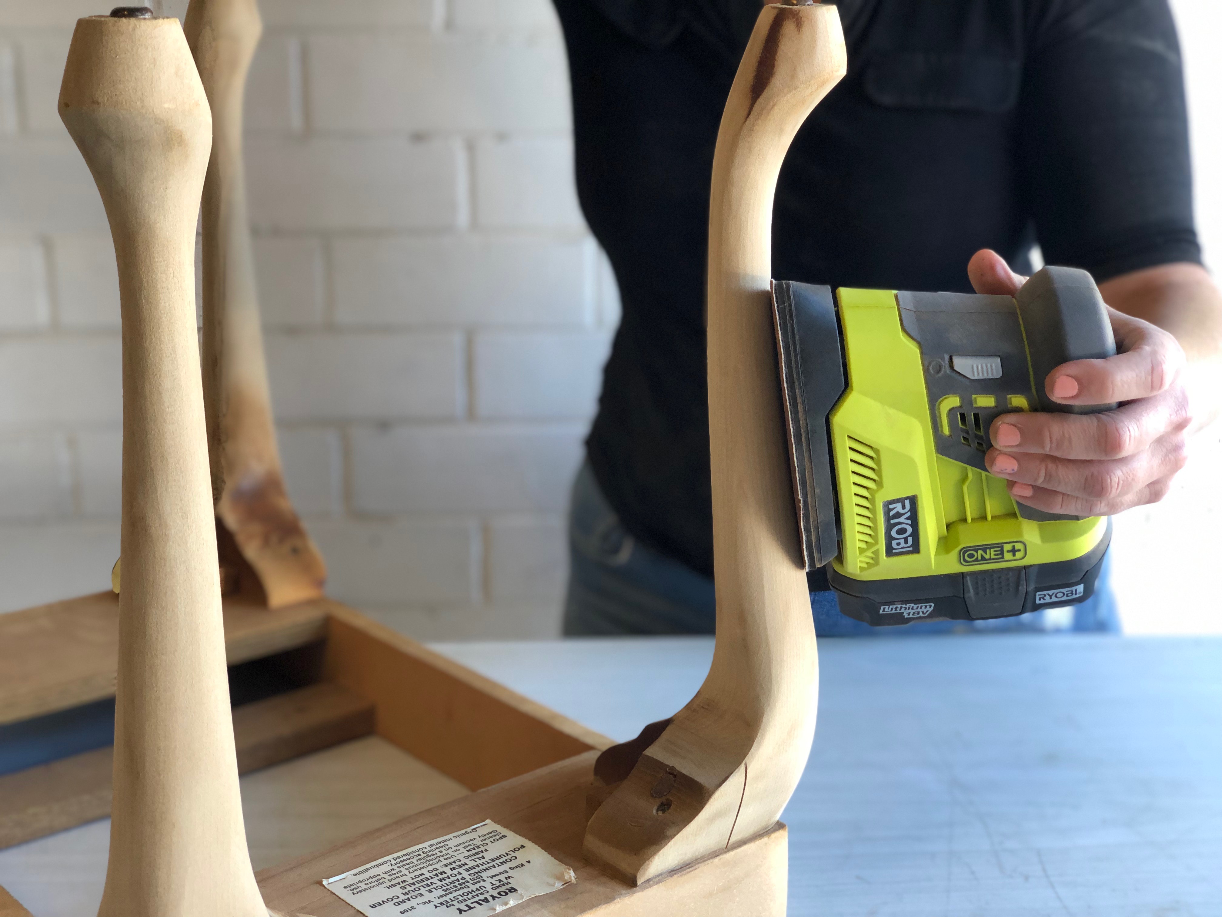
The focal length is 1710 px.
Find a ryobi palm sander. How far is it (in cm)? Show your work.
Location: (931, 444)
Edge pixels: (909, 292), (956, 618)
Span in the image = sqrt((956 - 909)**2 + (618 - 292)**2) = 329 px
Real span ~ 14.0 cm
Depth = focal length * real span / span in the image = 1710 * 14.0 / 329 = 72.8 cm
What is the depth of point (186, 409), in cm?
63.0
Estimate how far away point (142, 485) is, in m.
0.631
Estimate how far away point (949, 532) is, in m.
0.740
